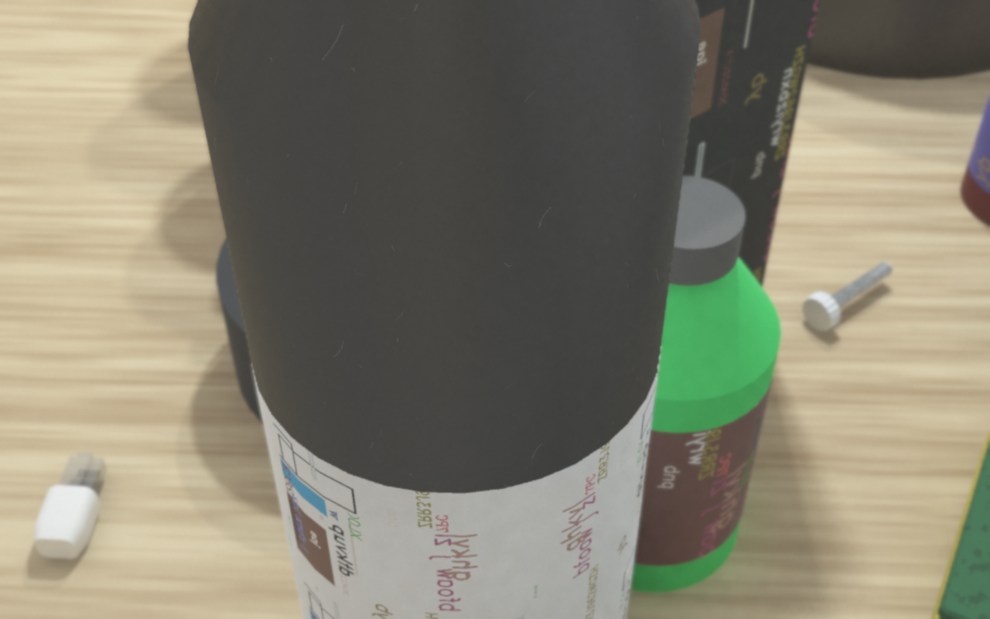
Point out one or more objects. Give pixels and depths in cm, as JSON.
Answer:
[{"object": "plug", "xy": [70, 508], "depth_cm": 41.3}]

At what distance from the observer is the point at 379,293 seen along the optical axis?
206 mm

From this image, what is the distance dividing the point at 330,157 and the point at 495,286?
1.37 inches

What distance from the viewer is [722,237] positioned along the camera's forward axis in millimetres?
326

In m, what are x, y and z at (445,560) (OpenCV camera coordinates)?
(-0.010, 0.051, 0.257)

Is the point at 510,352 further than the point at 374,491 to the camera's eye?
No

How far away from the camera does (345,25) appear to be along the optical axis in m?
0.183

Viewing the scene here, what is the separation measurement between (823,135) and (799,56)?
0.583 ft

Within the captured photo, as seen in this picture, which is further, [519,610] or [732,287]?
[732,287]

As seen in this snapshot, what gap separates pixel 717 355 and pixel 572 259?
0.142 meters

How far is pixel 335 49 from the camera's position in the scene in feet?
0.606

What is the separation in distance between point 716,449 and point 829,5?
0.313m

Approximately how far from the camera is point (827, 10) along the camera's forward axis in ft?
1.955

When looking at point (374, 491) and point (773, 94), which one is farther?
point (773, 94)

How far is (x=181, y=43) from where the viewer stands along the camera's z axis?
635 millimetres

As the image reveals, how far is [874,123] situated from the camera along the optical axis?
585mm

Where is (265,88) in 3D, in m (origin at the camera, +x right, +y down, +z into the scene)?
(-0.035, -0.034, 0.192)

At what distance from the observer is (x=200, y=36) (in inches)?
8.11
